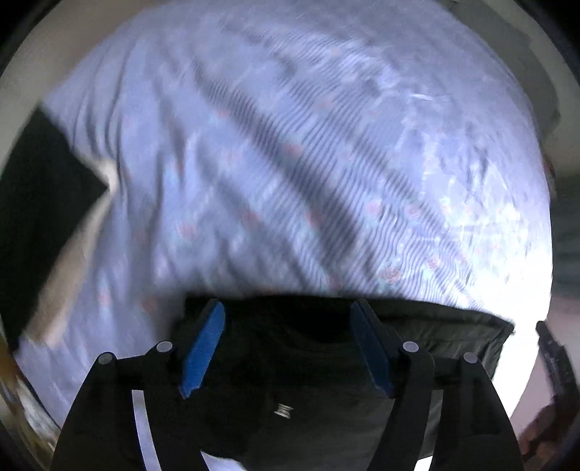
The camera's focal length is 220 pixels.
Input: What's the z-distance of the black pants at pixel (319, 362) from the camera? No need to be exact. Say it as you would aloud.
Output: Nineteen centimetres
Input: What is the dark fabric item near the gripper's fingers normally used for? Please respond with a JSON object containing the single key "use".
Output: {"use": "being worn as clothing"}
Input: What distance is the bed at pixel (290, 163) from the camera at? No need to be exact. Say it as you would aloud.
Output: Twenty-two centimetres
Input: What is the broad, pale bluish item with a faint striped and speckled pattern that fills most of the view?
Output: A patterned bed sheet
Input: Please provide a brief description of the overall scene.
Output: A gripper with two black fingers bearing blue pads is positioned above a dark garment. The garment lies on a pale bluish patterned sheet that covers most of the view. Other dark shapes are partly visible at the left and right edges.
